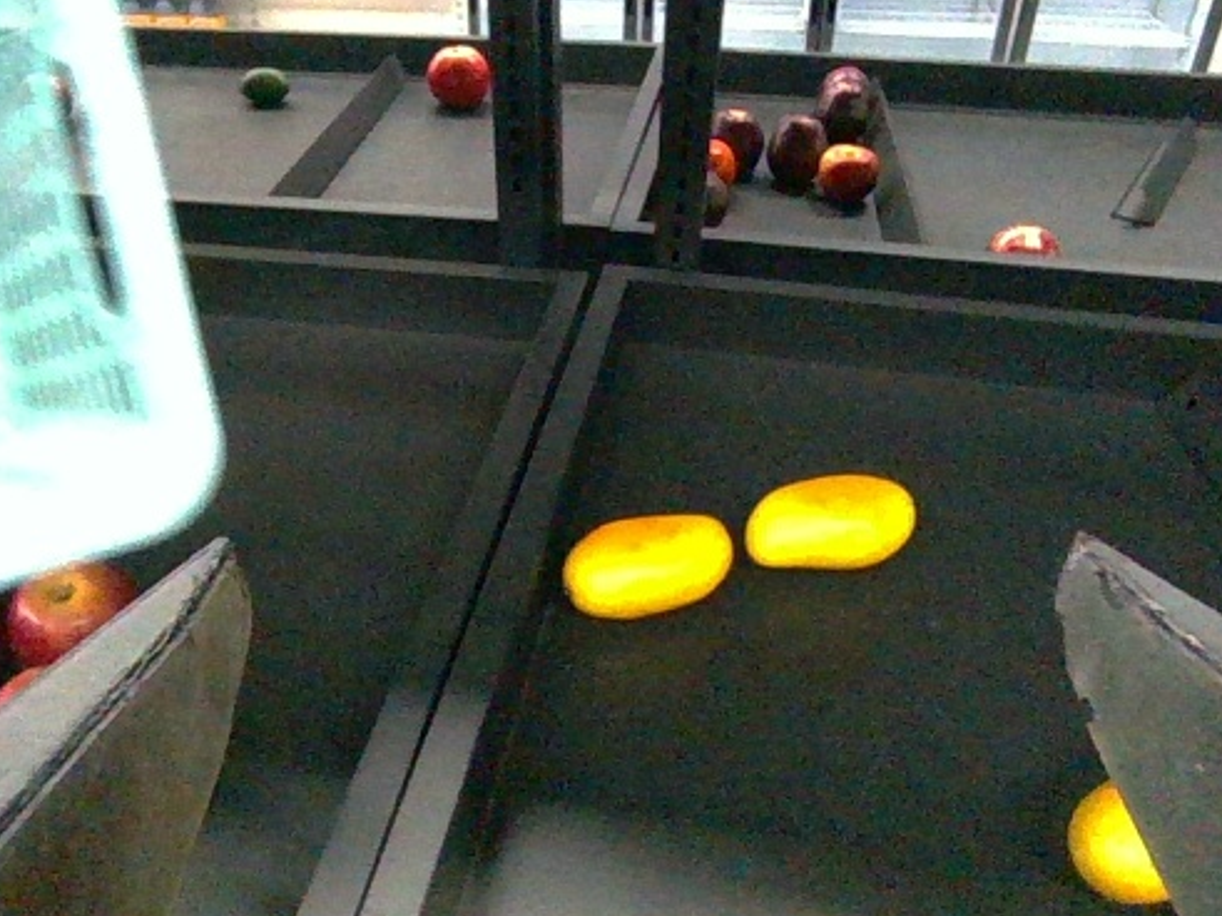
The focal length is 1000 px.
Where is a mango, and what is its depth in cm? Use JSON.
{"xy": [643, 566], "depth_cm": 63.5}
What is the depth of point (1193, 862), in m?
0.082
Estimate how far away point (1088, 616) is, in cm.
9.6
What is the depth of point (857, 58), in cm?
151.5
